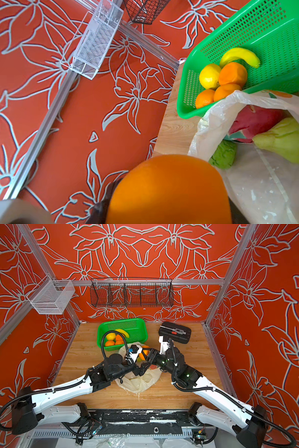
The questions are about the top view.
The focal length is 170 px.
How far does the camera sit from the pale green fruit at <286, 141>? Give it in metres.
about 0.248 metres
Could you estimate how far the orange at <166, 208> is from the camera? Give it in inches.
about 2.8 inches
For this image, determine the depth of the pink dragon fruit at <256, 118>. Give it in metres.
about 0.296 metres
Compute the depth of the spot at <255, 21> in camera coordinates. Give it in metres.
about 0.417 metres
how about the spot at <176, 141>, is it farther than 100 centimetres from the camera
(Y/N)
N
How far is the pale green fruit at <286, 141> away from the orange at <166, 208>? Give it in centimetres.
about 27.9 centimetres
